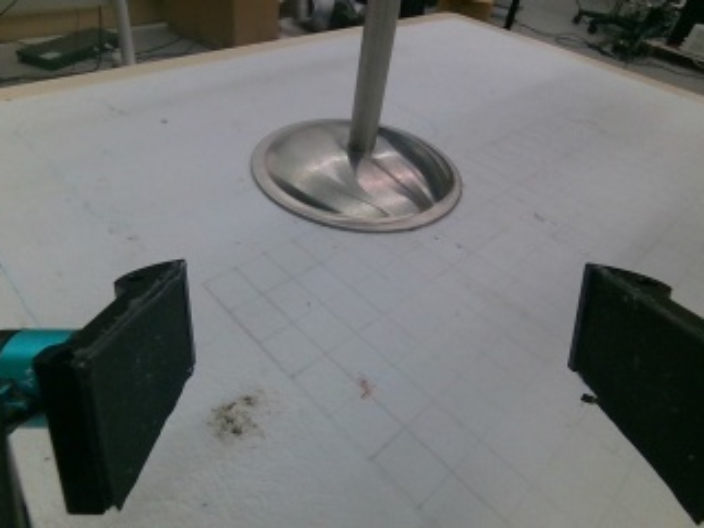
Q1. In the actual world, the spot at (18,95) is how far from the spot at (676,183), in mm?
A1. approximately 531 mm

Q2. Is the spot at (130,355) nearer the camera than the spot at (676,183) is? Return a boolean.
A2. true

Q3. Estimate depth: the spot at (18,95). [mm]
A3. approximately 368 mm

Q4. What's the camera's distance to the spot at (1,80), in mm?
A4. approximately 1700 mm

